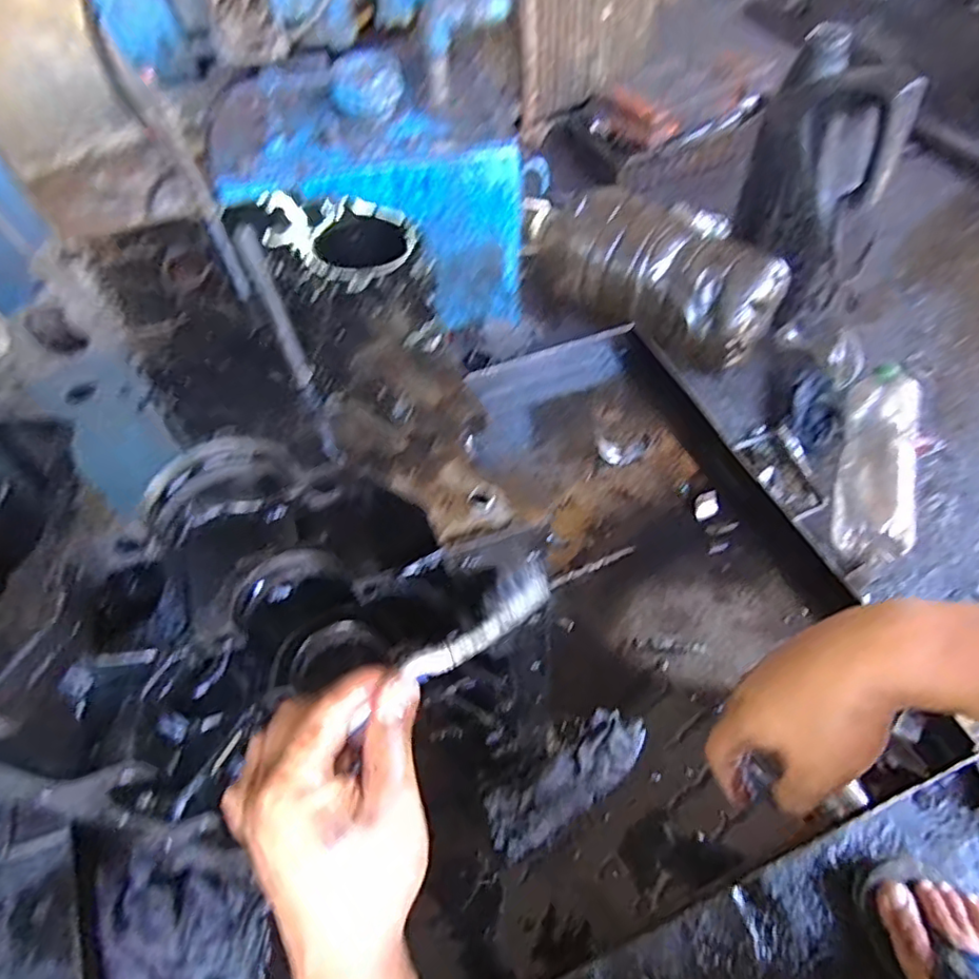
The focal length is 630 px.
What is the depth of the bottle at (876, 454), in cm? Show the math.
Edge pixels: (883, 366), (871, 565)
Physical span ≈ 25.9 cm
Span in the image = √((883 − 871)² + (565 − 366)²) = 199 px
Distance = focal length × physical span ÷ span in the image = 630 × 25.9 ÷ 199 = 82.0 cm
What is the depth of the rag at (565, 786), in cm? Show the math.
Edge pixels: (492, 842), (642, 721)
Physical span ≈ 18.9 cm
Span in the image = √((642 − 492)² + (842 − 721)²) = 193 px
Distance = focal length × physical span ÷ span in the image = 630 × 18.9 ÷ 193 = 61.7 cm
